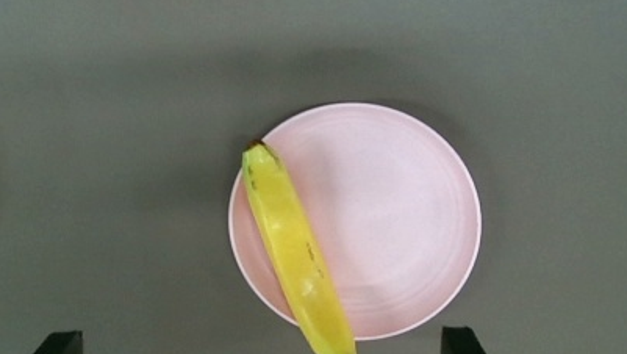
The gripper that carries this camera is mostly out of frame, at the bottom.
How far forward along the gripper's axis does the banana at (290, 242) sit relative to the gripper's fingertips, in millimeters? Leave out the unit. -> 293
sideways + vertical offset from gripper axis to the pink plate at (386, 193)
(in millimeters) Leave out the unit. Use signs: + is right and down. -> 81, 37
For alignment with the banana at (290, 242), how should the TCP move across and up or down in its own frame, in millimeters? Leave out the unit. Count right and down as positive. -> 4, 69
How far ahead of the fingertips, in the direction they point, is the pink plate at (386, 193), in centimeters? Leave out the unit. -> 31.6
